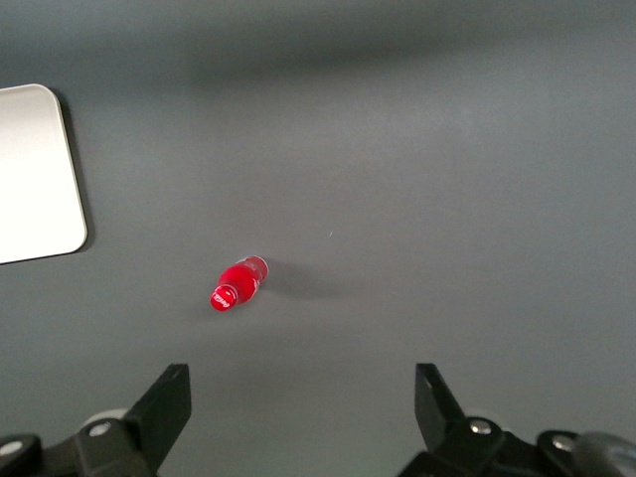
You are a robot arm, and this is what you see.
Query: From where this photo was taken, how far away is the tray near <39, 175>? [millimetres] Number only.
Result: 610
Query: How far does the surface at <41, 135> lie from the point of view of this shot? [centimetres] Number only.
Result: 60.5
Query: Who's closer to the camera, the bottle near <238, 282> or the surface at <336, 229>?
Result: bottle near <238, 282>
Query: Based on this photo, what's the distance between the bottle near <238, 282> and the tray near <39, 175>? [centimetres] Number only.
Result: 40.1
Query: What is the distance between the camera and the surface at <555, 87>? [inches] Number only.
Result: 23.6
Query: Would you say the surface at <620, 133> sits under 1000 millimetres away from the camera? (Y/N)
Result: Y
